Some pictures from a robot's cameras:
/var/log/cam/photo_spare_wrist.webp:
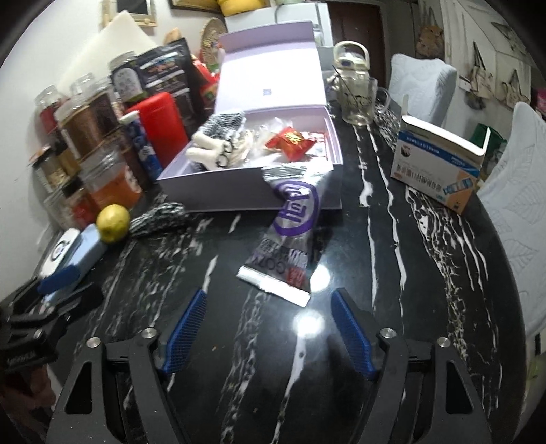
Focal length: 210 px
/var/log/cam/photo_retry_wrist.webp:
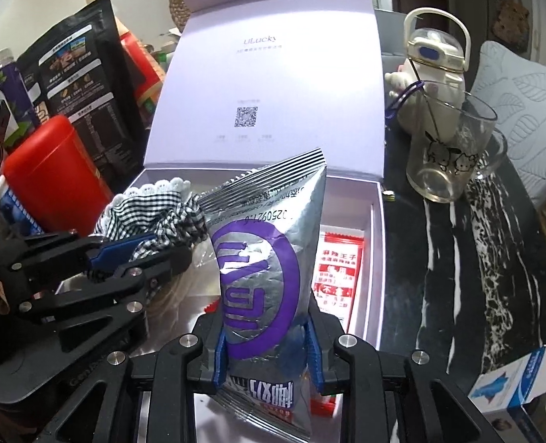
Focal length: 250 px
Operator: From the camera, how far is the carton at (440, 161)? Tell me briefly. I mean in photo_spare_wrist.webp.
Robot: About 17.7 cm.
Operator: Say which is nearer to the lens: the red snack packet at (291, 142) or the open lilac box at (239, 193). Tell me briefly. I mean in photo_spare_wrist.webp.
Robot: The open lilac box is the nearer one.
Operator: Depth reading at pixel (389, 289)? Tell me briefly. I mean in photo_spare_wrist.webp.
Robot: Somewhere near 15.6 cm.
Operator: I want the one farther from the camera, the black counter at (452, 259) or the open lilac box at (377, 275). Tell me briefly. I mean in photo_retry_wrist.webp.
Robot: The black counter lies farther out.
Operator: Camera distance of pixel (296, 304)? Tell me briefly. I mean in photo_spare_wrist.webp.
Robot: 16.5 cm.
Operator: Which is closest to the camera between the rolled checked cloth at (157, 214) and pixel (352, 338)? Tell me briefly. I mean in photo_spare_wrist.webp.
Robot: Pixel (352, 338) is closer to the camera.
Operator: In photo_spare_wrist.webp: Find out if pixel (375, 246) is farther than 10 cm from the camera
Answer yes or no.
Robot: Yes.
